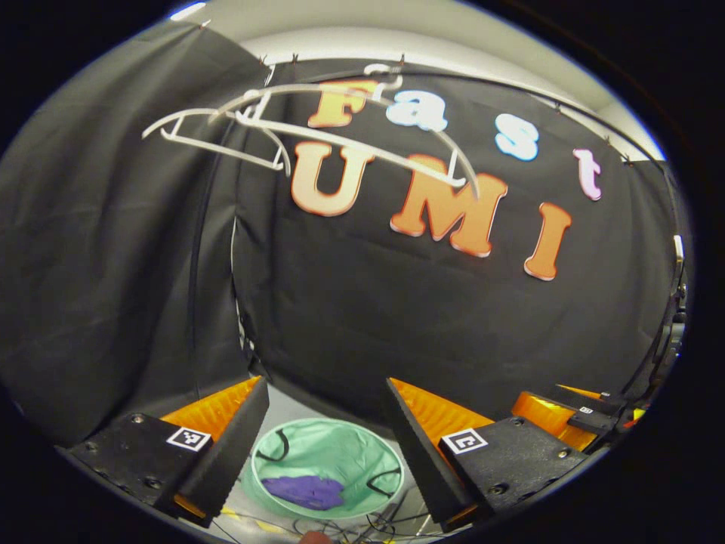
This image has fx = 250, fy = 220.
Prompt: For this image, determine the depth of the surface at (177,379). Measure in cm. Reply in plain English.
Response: The surface at (177,379) sits about 70.6 centimetres away.

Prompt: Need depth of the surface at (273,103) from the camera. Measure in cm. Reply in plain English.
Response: I'd say 77.1 centimetres.

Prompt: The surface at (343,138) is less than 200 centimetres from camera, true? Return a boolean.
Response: True

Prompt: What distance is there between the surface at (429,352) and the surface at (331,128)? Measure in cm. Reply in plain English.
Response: The distance is about 100.0 centimetres.

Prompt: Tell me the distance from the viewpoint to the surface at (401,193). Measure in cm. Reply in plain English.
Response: About 75.1 centimetres.

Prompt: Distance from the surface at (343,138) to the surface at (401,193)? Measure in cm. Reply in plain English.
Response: I'd say 31.9 centimetres.

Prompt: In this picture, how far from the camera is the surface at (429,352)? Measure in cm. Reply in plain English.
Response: Roughly 81.4 centimetres.

